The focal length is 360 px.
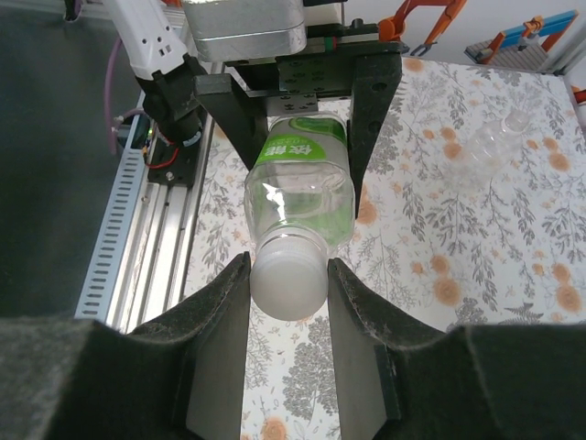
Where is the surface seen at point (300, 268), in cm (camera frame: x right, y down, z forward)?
(0.2, 1.9, 14.0)

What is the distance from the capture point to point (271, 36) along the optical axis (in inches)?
5.20

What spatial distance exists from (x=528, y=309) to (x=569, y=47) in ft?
1.987

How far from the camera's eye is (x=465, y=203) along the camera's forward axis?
602 mm

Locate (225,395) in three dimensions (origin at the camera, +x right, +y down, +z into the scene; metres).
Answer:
(-0.017, 0.044, 0.089)

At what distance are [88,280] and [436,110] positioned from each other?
65.6cm

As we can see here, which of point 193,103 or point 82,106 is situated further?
point 82,106

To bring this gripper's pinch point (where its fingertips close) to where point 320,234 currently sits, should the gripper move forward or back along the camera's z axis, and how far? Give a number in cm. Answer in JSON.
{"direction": "forward", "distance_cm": 2.3}

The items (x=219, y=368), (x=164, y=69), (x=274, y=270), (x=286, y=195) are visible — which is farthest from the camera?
(x=164, y=69)

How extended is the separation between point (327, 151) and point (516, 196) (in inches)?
22.11

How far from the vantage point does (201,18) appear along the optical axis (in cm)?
12.6

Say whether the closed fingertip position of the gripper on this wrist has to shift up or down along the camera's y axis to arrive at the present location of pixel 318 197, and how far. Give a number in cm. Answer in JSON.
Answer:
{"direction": "up", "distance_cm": 2.9}

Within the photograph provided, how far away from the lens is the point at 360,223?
56.6 centimetres

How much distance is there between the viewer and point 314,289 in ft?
0.469

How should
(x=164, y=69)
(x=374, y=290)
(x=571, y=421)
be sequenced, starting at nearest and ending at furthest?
1. (x=571, y=421)
2. (x=164, y=69)
3. (x=374, y=290)

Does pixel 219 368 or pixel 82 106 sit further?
pixel 82 106

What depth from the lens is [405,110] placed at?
0.677 metres

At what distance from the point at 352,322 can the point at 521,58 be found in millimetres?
962

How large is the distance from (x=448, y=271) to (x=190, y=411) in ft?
1.789

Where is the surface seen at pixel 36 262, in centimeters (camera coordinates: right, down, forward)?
(-35.6, 6.1, 49.1)

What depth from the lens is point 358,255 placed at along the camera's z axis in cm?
54.3

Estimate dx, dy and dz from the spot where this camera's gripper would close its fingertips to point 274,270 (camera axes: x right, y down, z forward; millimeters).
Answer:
(-6, 1, -9)

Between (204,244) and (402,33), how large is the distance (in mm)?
616

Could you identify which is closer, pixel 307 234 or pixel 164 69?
pixel 307 234

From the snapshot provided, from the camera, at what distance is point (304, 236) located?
0.503 feet

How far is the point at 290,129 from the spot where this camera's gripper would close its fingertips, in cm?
9.5

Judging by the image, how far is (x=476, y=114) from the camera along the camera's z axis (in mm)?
693
